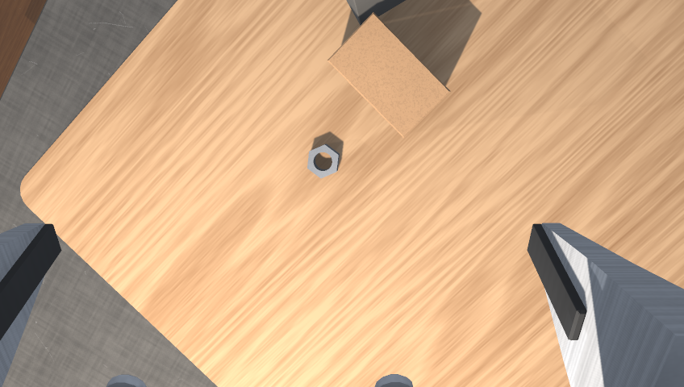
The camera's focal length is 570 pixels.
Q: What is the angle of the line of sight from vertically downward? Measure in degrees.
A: 9 degrees
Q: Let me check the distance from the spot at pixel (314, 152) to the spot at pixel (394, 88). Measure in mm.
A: 77 mm
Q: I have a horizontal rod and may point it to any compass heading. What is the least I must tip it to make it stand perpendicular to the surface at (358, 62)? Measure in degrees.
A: 90 degrees
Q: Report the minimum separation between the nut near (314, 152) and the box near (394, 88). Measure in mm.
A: 37 mm
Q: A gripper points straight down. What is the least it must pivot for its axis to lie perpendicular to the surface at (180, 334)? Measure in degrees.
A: 0 degrees
